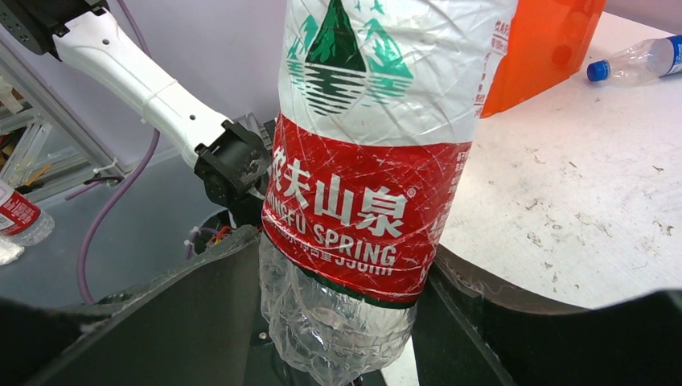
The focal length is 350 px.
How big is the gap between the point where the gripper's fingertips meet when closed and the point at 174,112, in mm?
329

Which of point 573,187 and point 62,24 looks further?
point 573,187

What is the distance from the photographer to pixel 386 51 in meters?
0.074

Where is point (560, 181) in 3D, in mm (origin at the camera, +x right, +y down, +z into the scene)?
(290, -15, 454)

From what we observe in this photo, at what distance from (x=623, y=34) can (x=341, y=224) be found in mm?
816

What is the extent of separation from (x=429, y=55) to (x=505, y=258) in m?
0.383

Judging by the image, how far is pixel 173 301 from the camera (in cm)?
7.2

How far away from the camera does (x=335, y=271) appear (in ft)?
0.305

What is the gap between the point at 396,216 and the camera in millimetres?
86

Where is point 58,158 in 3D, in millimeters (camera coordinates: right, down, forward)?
(-645, -77, 794)

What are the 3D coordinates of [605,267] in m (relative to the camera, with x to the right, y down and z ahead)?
(0.284, 0.080, 0.366)

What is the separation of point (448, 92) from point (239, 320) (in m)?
0.091

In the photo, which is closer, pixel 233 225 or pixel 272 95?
pixel 233 225

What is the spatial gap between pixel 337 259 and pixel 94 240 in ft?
2.109

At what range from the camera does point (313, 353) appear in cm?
10.8

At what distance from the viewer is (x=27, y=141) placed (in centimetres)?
89.1

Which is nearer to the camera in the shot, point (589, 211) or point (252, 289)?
point (252, 289)

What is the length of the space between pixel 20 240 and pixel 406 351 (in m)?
0.653

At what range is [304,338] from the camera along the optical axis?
0.107 meters

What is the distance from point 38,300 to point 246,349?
0.582 m

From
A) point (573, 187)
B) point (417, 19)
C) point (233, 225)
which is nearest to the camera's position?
point (417, 19)

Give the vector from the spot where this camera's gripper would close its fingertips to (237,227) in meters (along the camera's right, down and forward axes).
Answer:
(-0.145, 0.033, 0.362)

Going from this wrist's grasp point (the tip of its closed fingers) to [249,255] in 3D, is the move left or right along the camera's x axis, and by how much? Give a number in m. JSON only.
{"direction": "left", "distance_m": 0.029}

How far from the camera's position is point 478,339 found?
6.9 cm

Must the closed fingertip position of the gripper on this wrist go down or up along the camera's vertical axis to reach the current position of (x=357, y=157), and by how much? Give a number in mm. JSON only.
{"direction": "up", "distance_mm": 26}

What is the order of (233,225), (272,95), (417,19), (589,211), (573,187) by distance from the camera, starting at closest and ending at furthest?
(417,19)
(589,211)
(573,187)
(233,225)
(272,95)

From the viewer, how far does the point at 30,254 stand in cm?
59.1
